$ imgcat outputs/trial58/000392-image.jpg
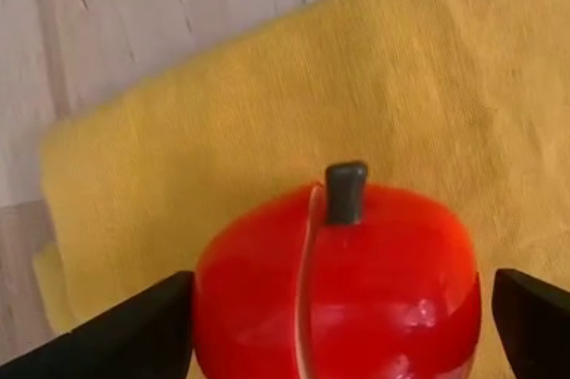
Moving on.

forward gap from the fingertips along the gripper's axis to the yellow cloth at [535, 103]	1.9 cm.
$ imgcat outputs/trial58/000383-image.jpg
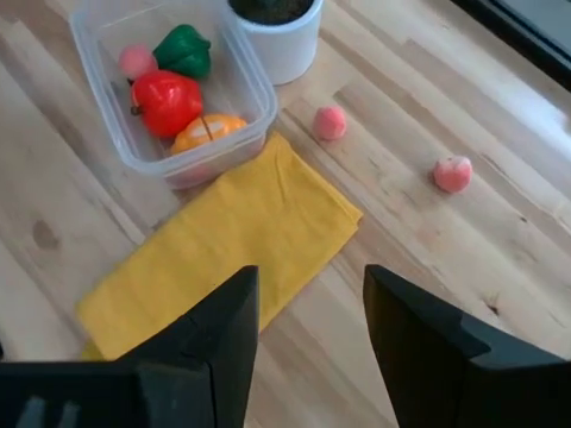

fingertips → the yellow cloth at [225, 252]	22.8 cm.
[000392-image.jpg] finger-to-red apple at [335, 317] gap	2.7 cm.
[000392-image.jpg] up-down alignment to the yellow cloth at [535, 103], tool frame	3.9 cm up.
